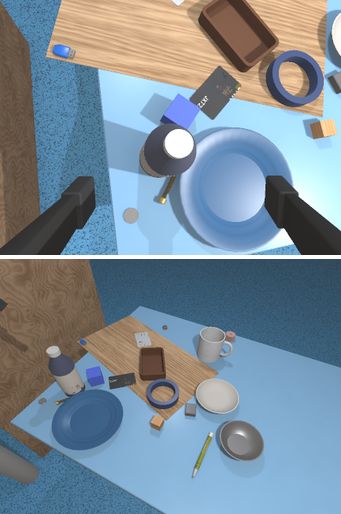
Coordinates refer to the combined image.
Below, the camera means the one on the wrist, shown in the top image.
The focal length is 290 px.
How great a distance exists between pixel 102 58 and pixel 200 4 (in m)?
0.207

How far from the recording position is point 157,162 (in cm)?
32.3

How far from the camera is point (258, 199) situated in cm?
46.2

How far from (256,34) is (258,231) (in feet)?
1.128

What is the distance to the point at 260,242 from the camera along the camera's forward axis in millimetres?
434

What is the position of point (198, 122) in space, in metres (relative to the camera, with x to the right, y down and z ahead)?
(0.047, -0.007, 0.474)

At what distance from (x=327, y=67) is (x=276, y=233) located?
328 millimetres

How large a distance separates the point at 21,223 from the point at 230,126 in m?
0.658

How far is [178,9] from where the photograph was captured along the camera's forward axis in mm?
508

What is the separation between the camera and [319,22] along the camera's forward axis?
1.819 ft

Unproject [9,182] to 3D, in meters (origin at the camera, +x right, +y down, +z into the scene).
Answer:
(-0.413, 0.140, 0.744)

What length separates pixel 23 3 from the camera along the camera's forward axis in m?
1.116

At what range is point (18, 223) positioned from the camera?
0.777 m

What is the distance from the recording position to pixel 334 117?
51.9cm

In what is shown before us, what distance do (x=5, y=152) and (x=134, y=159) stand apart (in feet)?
1.551

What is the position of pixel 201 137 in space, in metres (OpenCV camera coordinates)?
(0.052, 0.016, 0.470)

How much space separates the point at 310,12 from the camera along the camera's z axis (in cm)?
55.5
